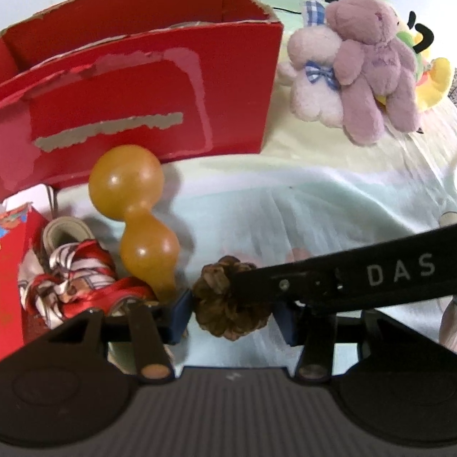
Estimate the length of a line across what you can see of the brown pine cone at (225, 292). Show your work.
Real size ≈ 4.5 cm
Endpoints: (214, 263), (242, 336)
Size in pixels = √((242 − 214)² + (336 − 263)²) = 78 px
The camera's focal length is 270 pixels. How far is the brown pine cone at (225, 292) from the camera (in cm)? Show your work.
Depth = focal length × real size ÷ size in pixels = 270 × 4.5 ÷ 78 = 15.6 cm
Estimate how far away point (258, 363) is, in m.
0.167
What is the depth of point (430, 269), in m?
0.059
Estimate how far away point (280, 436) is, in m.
0.039
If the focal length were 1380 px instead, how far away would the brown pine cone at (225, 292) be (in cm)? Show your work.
Depth = focal length × real size ÷ size in pixels = 1380 × 4.5 ÷ 78 = 79.6 cm
